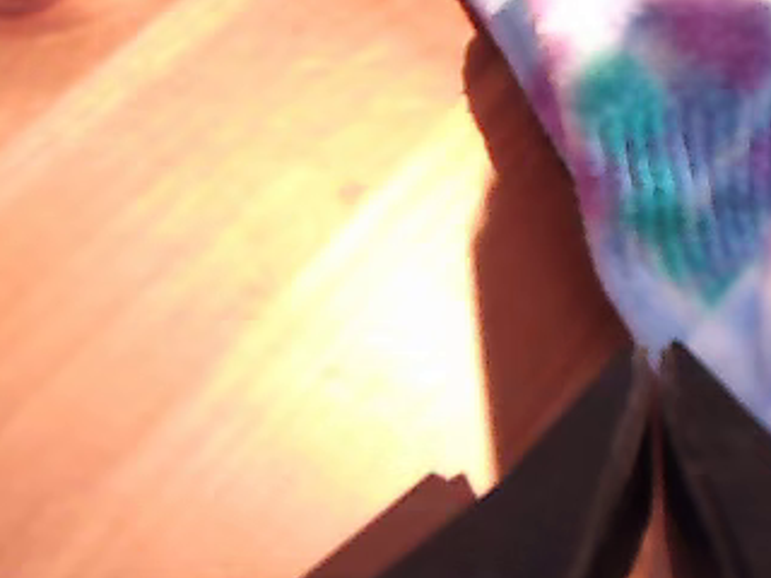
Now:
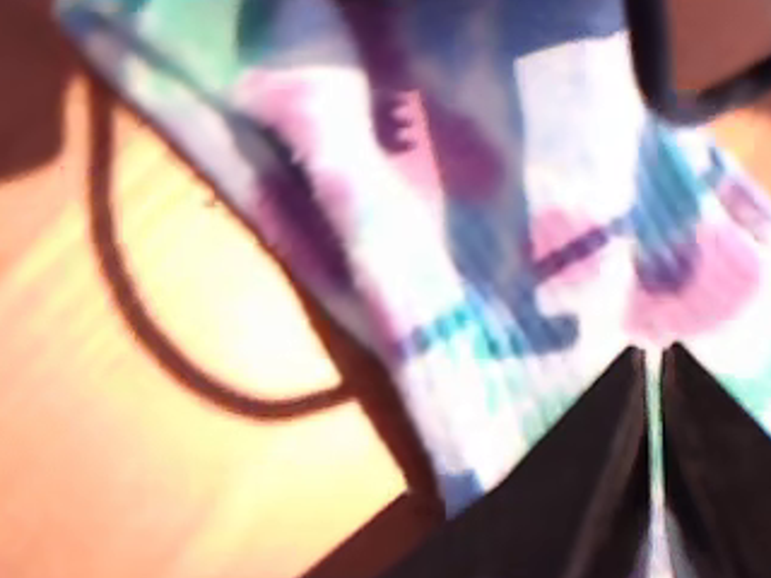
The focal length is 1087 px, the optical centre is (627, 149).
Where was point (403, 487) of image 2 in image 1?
hidden
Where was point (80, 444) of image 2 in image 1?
[421, 354]
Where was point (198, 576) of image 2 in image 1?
hidden
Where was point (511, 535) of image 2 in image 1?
on the gripper
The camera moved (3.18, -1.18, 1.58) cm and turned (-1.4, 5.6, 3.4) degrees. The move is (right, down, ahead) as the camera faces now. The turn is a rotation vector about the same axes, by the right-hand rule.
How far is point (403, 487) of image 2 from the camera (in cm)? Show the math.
In image 1: hidden, so can't triangulate
Depth by eye ≈ 18.2 cm
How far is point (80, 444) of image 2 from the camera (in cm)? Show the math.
In image 1: (421, 354)
Lens distortion: small
With the camera's turn undone = (421, 354) rotated by (1.4, -5.6, -3.4) degrees = (322, 346)
Shift in x = 322 − 80 = 242 px
Pixels from centre = 322 − 627 = -305 px
Depth = (focal length × move right − pixels from centre × move ahead) ÷ shift = (1087 × 3.18 − (-305) × 1.58) ÷ 242 = (3456.66 − (-481.9)) ÷ 242 = 3938.56 ÷ 242 = 16.3 cm
